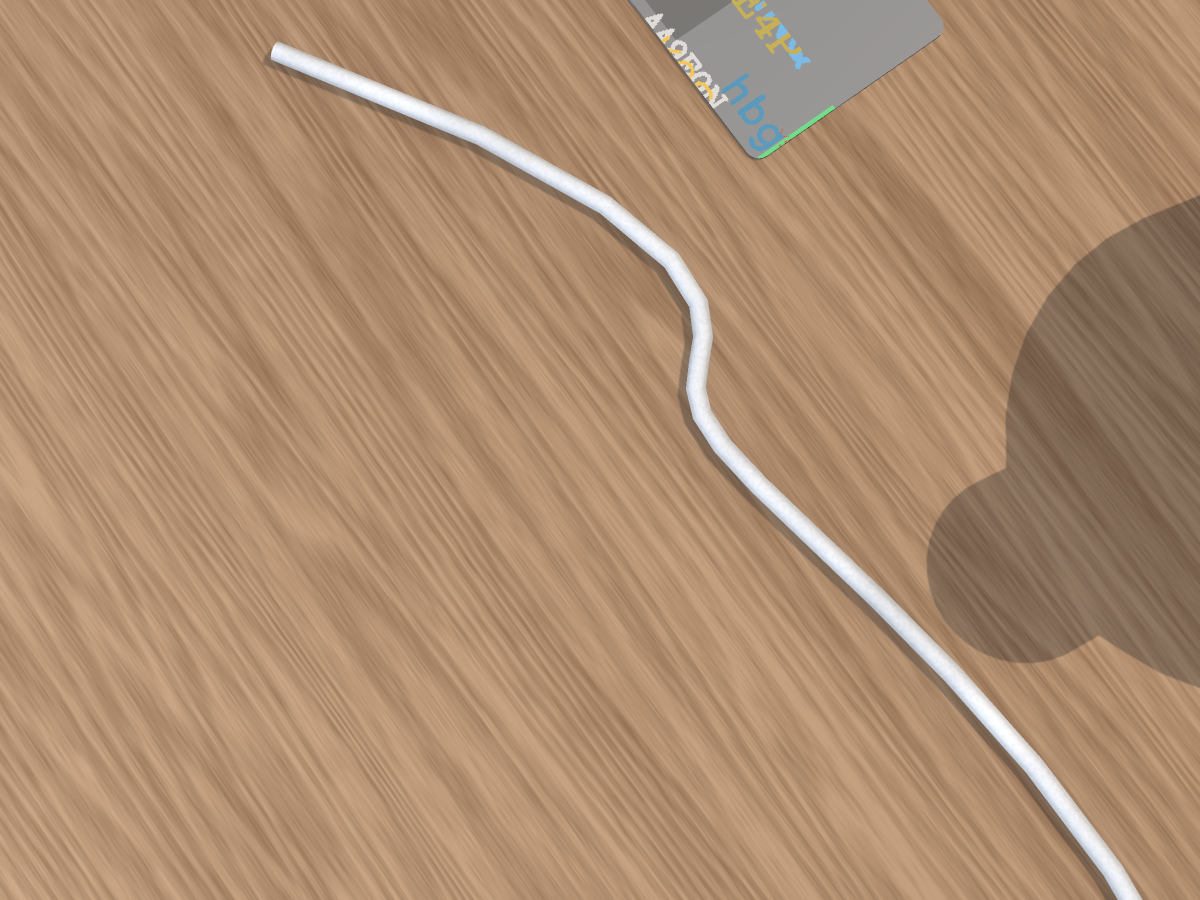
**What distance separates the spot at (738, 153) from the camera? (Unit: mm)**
362 millimeters.

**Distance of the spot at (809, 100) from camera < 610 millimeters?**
Yes.

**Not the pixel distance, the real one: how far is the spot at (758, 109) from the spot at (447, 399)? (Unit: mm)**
94 millimeters.

